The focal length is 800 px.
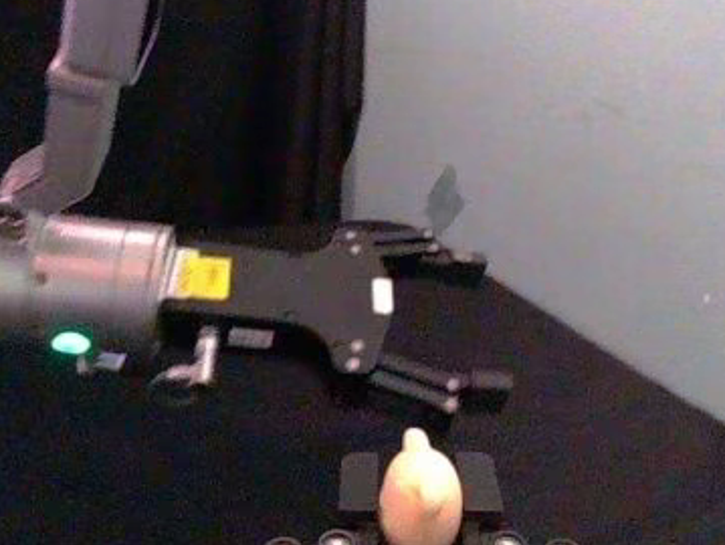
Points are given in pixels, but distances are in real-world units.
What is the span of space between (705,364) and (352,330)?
0.324 meters

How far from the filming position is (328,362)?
1.065ft

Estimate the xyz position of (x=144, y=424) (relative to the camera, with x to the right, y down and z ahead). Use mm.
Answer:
(-130, 91, 482)

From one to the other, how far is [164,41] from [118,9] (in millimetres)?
705

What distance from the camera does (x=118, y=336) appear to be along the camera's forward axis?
1.072 ft

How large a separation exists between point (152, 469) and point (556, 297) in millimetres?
379

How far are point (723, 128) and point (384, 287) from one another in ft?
0.956

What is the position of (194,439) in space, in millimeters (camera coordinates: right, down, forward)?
(-98, 97, 473)

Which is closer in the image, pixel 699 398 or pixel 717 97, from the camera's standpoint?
pixel 717 97

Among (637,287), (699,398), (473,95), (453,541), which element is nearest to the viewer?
(453,541)

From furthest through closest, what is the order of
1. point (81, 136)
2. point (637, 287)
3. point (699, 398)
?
point (637, 287), point (699, 398), point (81, 136)

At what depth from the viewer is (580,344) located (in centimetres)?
62.6

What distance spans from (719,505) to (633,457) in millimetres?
57

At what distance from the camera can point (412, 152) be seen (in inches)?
34.20

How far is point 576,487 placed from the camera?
1.488ft

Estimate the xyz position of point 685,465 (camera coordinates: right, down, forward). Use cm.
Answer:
(19.4, 11.6, 47.8)

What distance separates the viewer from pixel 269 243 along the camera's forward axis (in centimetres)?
80.4

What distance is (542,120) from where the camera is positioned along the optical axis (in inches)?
26.29

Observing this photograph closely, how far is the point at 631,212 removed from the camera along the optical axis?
0.590 m

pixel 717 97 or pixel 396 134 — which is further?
pixel 396 134

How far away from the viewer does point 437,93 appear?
0.812 metres

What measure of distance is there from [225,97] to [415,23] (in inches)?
10.03

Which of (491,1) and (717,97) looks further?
(491,1)
